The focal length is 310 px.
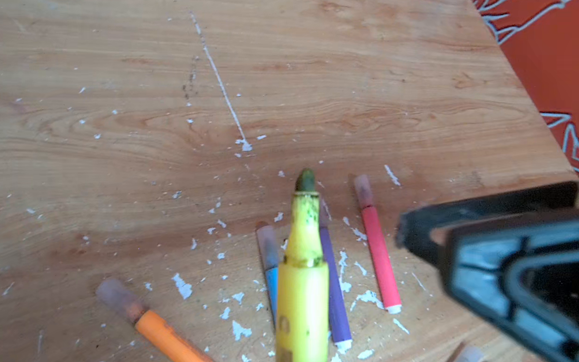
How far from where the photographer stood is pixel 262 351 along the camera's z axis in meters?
0.242

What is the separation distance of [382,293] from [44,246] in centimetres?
27.8

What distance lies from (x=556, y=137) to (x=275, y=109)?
0.583m

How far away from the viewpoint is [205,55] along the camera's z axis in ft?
1.167

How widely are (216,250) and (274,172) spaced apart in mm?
95

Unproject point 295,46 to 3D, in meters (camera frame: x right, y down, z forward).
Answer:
(0.008, -0.157, 0.412)

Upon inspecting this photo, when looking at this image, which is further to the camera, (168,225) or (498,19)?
(498,19)

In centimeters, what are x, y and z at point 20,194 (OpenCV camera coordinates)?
(-20.0, 1.0, 23.8)

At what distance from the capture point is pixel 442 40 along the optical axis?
54.4 centimetres

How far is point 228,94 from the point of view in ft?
1.124

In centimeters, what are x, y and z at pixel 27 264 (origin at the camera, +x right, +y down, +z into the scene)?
(-18.2, 5.5, 21.9)

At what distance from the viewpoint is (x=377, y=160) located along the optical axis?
37.4 cm

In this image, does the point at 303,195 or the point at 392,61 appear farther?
the point at 392,61

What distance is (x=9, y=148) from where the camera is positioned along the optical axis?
0.818 ft

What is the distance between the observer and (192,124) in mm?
312

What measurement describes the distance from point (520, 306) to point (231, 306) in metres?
0.217

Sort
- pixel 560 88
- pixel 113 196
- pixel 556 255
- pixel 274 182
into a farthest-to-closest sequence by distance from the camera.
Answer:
pixel 560 88
pixel 274 182
pixel 113 196
pixel 556 255

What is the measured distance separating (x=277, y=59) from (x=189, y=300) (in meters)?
0.275

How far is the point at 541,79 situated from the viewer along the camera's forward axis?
24.48 inches

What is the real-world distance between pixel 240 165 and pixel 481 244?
257 millimetres

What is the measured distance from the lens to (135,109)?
29.9 cm

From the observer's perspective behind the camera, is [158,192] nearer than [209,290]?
No

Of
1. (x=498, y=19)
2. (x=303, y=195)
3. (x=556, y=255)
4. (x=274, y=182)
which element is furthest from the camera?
(x=498, y=19)
